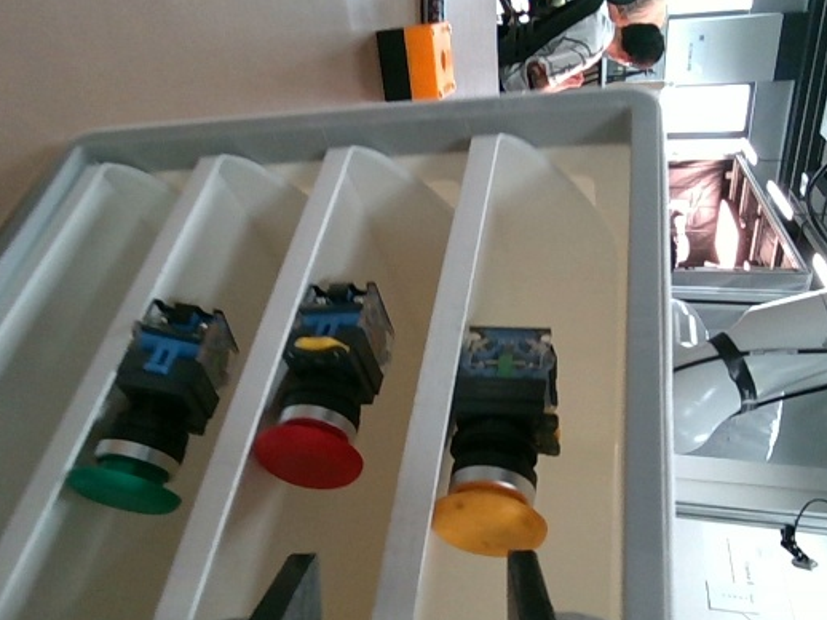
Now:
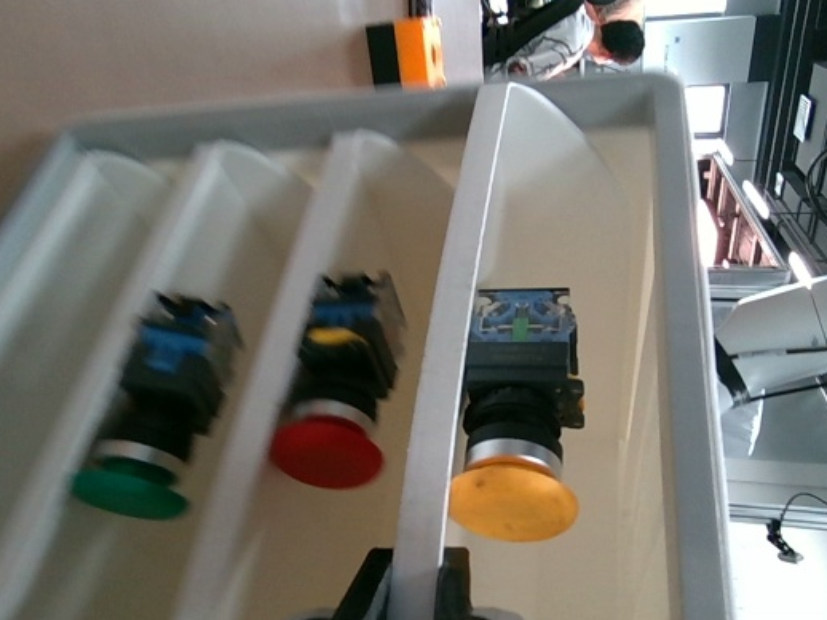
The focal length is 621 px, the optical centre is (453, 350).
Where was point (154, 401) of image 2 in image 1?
[148, 403]
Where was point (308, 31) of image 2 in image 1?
[319, 38]
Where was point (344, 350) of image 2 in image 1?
[328, 357]
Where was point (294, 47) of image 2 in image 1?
[304, 54]
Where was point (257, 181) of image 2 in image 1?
[257, 192]
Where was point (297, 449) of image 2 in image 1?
[281, 451]
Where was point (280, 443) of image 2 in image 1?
[265, 445]
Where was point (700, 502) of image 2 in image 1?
[649, 510]
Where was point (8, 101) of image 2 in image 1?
[24, 115]
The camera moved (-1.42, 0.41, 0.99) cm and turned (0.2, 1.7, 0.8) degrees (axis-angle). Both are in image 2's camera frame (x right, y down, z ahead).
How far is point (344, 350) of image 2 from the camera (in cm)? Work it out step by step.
In image 1: (328, 357)
Lens distortion: small
Without the rotation = (328, 357) rotated by (-0.2, -1.7, -0.8) degrees = (309, 361)
Parallax in x = 309 - 344 = -35 px
Pixels from centre = 309 - 453 = -144 px
Depth = (focal length * move right - pixels from centre * move ahead) / parallax = (621 * (-1.42) - (-144) * 0.99) / (-35) = (-881.82 - (-142.56)) / (-35) = -739.26 / (-35) = 21.1 cm
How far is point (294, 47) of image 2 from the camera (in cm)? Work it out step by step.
In image 1: (304, 54)
Lens distortion: small
Without the rotation = (304, 54) rotated by (-0.2, -1.7, -0.8) degrees = (280, 57)
Parallax in x = 280 - 294 = -14 px
Pixels from centre = 280 - 453 = -173 px
Depth = (focal length * move right - pixels from centre * move ahead) / parallax = (621 * (-1.42) - (-173) * 0.99) / (-14) = (-881.82 - (-171.27)) / (-14) = -710.55 / (-14) = 50.8 cm
